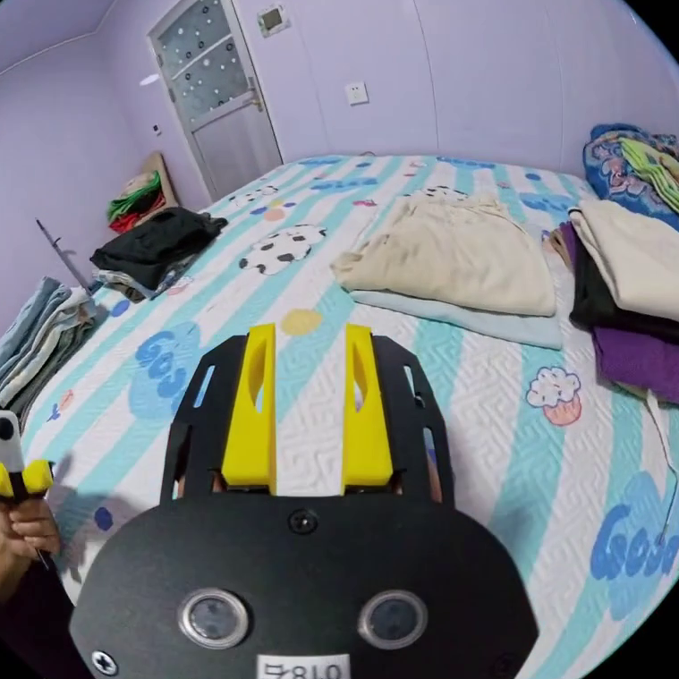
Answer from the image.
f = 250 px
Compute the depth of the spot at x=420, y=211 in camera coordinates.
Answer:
around 16.0 inches
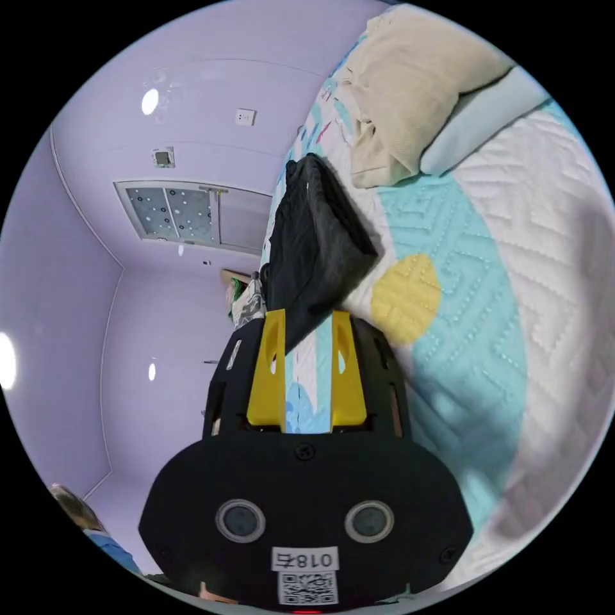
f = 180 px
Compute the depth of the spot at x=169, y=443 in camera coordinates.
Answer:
around 63.0 inches
